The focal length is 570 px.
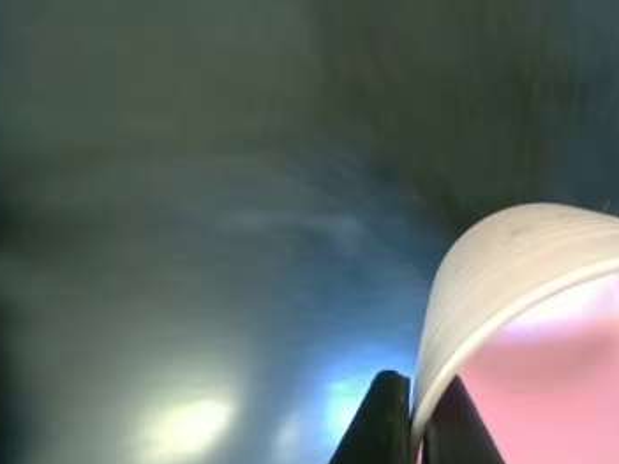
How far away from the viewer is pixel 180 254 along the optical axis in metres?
0.241

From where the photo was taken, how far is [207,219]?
0.787 ft

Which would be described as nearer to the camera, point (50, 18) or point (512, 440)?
point (512, 440)

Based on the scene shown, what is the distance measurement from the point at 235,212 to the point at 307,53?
0.071 m

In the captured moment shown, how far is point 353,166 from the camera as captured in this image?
23.8 centimetres

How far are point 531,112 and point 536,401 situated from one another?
0.449ft

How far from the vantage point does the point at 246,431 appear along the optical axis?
9.71 inches

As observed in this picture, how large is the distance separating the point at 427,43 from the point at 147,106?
0.116 m

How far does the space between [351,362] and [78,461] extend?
119 mm

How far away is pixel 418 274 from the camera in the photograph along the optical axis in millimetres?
241

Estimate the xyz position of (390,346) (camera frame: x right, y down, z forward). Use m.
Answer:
(0.035, 0.049, 0.244)

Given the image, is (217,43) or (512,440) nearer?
(512,440)

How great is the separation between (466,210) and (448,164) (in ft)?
0.069

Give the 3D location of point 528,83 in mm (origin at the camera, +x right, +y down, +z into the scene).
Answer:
(94, -63, 234)

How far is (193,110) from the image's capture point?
23.6cm

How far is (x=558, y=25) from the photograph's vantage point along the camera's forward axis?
0.232 meters

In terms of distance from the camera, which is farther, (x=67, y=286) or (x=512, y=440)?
(x=67, y=286)

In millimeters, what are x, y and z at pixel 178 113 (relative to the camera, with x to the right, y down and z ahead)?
(-51, -47, 237)

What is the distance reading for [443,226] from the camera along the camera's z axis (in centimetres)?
24.0

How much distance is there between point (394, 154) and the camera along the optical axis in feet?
0.778

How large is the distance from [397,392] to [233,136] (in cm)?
16.8
